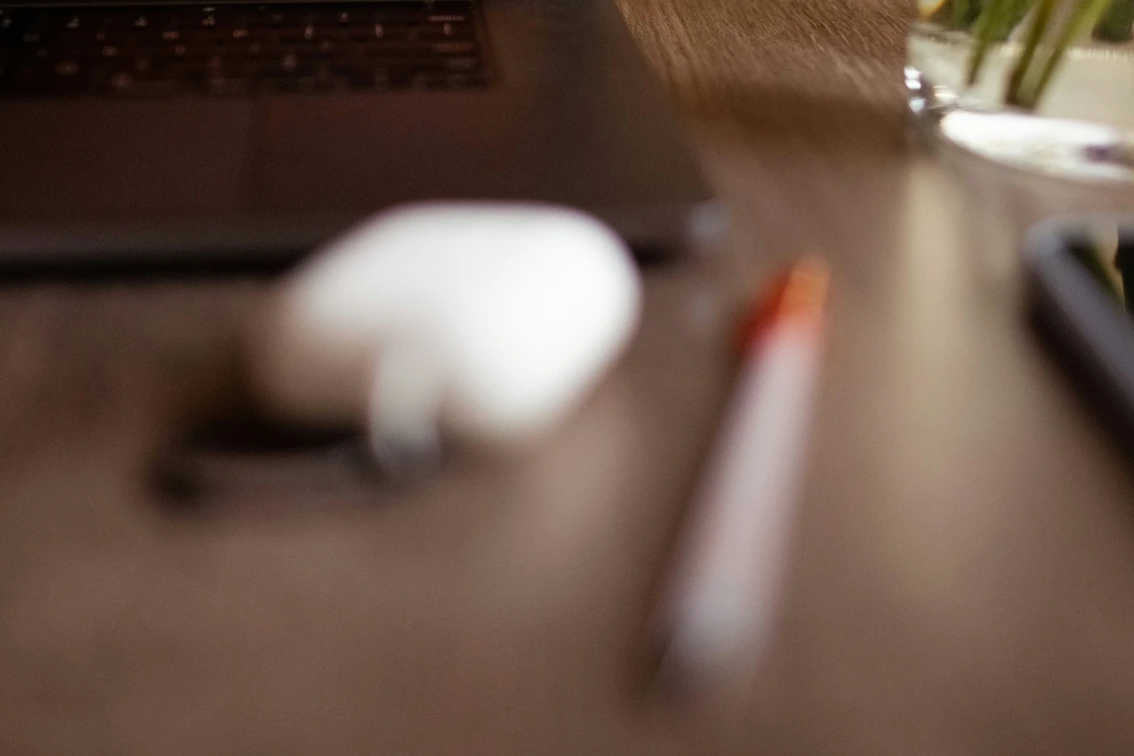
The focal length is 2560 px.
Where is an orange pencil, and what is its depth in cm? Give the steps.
Location: (747, 491)
Edges: (695, 688), (813, 257)
Size in pixels = sqrt((813 - 695)**2 + (688 - 257)**2) = 447 px
True size ~ 8.2 cm
Distance = focal length * true size / size in pixels = 2560 * 8.2 / 447 = 47.0 cm
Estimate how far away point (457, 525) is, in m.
0.47
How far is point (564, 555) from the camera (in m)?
0.46
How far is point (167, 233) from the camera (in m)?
0.56
